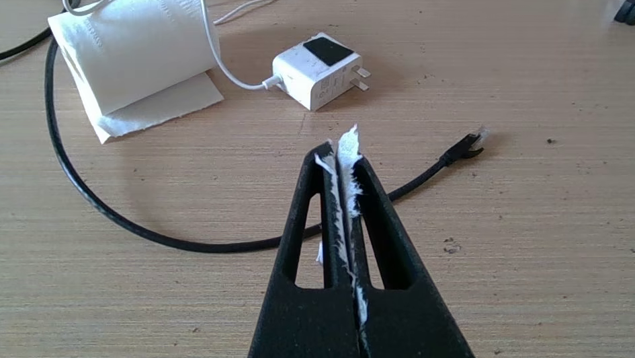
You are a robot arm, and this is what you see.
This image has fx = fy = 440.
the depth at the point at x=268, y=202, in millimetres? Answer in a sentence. Relative to the camera, the point at x=268, y=202 sits at a depth of 290 millimetres.
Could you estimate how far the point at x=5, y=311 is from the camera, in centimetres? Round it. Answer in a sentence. The point at x=5, y=311 lies at roughly 24 centimetres from the camera.
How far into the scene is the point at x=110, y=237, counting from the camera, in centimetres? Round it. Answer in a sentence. The camera sees the point at x=110, y=237 at a depth of 27 centimetres.
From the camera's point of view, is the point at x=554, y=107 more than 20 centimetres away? Yes
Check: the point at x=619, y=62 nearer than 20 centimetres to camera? No
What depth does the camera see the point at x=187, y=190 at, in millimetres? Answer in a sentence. The point at x=187, y=190 has a depth from the camera of 296 millimetres.
